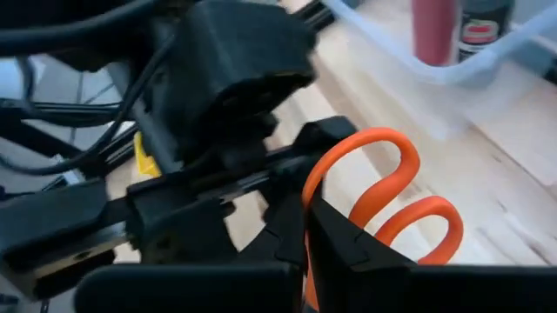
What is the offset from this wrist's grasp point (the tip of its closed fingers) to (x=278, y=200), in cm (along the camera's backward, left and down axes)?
(-5.6, 1.1, 0.6)

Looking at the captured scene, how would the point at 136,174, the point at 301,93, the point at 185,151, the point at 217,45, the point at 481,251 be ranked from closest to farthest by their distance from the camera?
the point at 217,45
the point at 185,151
the point at 481,251
the point at 301,93
the point at 136,174

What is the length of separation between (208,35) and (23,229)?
8.7 centimetres

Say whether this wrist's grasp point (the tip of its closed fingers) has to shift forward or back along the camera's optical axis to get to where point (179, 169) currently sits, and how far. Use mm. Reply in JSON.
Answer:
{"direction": "forward", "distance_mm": 23}

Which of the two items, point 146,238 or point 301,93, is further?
point 301,93

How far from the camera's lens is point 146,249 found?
106mm

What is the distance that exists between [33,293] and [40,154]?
0.578 m

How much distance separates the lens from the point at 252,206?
439 mm

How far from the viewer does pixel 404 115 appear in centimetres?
40.1

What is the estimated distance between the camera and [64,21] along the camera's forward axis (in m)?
0.118

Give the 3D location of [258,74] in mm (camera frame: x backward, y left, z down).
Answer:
(-101, 7, -30)

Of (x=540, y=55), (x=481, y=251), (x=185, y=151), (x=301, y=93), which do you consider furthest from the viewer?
(x=301, y=93)

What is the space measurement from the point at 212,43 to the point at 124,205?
0.077m

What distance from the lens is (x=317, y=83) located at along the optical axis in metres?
0.502

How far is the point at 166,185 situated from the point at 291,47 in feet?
0.257

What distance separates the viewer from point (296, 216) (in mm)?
84

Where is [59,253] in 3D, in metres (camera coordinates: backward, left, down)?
(-0.104, 0.082, 0.035)

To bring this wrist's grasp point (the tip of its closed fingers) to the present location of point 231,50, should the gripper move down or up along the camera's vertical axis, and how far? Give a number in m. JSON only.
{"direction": "up", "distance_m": 0.056}

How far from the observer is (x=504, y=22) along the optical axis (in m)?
0.287

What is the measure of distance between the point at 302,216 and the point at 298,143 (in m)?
0.103

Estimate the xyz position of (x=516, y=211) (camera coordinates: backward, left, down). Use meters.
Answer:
(-0.296, -0.250, 0.056)

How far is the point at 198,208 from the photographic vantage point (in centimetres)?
11.2

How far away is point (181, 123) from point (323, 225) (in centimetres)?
8.0

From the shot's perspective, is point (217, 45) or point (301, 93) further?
point (301, 93)

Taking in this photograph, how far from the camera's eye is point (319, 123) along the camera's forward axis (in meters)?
0.176

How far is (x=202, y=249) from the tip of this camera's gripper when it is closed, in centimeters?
4.5

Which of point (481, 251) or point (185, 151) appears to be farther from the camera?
point (481, 251)
